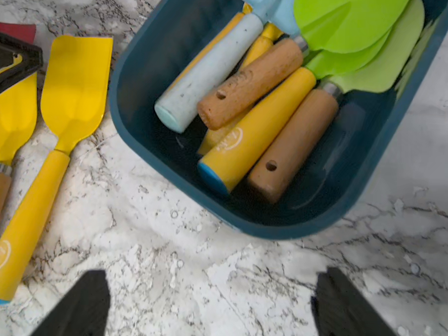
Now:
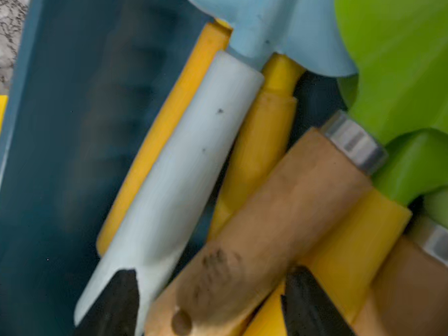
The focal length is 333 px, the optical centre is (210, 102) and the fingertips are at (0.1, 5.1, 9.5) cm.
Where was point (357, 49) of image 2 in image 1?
[301, 21]
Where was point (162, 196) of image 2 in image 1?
[216, 57]
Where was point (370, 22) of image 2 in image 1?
[306, 13]
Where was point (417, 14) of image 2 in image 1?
[321, 12]
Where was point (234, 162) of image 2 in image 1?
[249, 53]
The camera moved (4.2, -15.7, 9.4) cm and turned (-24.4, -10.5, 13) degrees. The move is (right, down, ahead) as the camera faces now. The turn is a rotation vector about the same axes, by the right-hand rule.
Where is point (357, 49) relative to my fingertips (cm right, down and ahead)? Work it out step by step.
Same point in image 1: (301, 21)
Lens distortion: small
With the camera's turn undone = (301, 21) rotated by (24.4, 10.5, -13) degrees = (358, -209)
Disparity in y = -209 − 49 = -258 px
Pixels from centre = -209 − 102 = -311 px
Depth = (focal length × move down − pixels from centre × move ahead) / disparity = (333 × (-15.7) − (-311) × 9.4) / (-258) = (-5228.1 − (-2923.4)) / (-258) = -2304.7 / (-258) = 8.9 cm
Right of the camera = (x − centre x) × depth / focal length = (357 − 210) × 8.9 / 333 = 3.9 cm
Down from the camera = (y − centre y) × depth / focal length = (49 − 102) × 8.9 / 333 = -1.4 cm
From the fingertips = (right, down, depth) − fingertips = (3.9, -1.4, 8.9) − (0.1, 5.1, 9.5) = (3.8, -6.5, -0.6) cm
Between the fingers? no
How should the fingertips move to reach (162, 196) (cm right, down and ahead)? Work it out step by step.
Same point in image 1: (216, 57)
Lens distortion: small
With the camera's turn undone = (216, 57) rotated by (24.4, 10.5, -13) degrees = (254, -117)
Disparity in y = -117 − 196 = -313 px
Pixels from centre = -117 − 102 = -219 px
Depth = (focal length × move down − pixels from centre × move ahead) / disparity = (333 × (-15.7) − (-219) × 9.4) / (-313) = (-5228.1 − (-2058.6)) / (-313) = -3169.5 / (-313) = 10.1 cm
Right of the camera ≈ -1.4 cm
Down from the camera ≈ 2.7 cm
From the fingertips = (right, down, depth) − fingertips = (-1.4, 2.7, 10.1) − (0.1, 5.1, 9.5) = (-1.5, -2.4, 0.6) cm
Between the fingers? no
